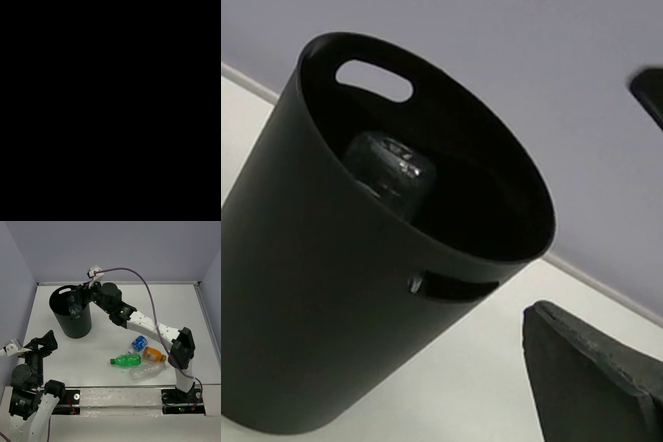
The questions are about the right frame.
Is the bin near [348, 256] nearer to the camera than the surface at [227, 100], or the other way round?
the bin near [348, 256]
Is the surface at [466, 383] nearer to the camera than the surface at [499, 61], or the other way round?
the surface at [466, 383]
Is the surface at [578, 333] nearer to the camera than the surface at [377, 430], or the other way round?
the surface at [578, 333]
